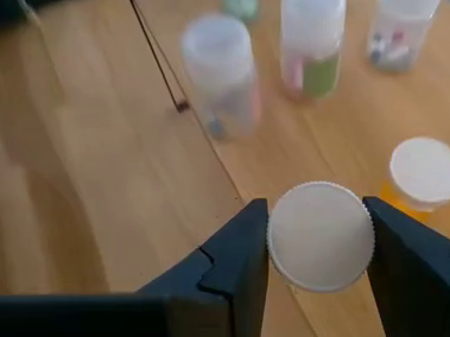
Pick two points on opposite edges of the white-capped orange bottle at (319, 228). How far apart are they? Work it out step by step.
Real size ≈ 2.5 cm
Opposite edges: (314, 182), (328, 292)
Apparent size = √((328 − 314)² + (292 − 182)²) = 111 px
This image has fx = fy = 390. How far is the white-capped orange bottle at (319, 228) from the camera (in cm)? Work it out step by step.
Depth = focal length × real size / apparent size = 390 × 2.5 / 111 = 8.8 cm
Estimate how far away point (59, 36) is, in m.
0.456
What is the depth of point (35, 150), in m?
0.379
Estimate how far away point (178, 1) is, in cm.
48.4
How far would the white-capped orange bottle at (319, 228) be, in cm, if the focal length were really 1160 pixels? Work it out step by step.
Depth = focal length × real size / apparent size = 1160 × 2.5 / 111 = 26.1 cm
